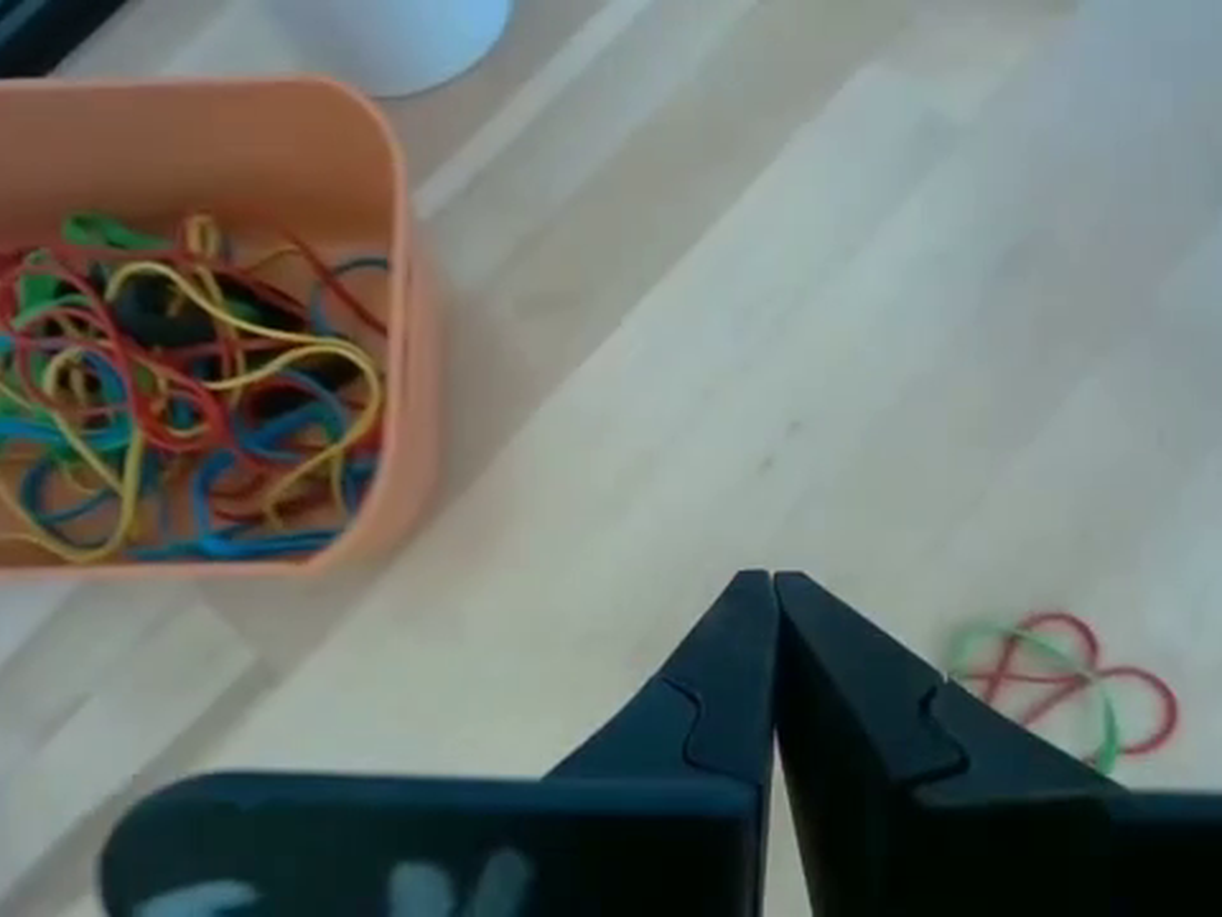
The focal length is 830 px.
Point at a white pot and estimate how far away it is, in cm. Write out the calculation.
Location: (393, 47)
Endpoints: (299, 48), (492, 48)
Size in pixels = 492 - 299 = 193 px
True size ≈ 7.1 cm
Depth = focal length × true size / size in pixels = 830 × 7.1 / 193 = 30.5 cm
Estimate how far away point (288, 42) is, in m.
0.323
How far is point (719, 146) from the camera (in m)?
0.315
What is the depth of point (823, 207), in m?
0.310
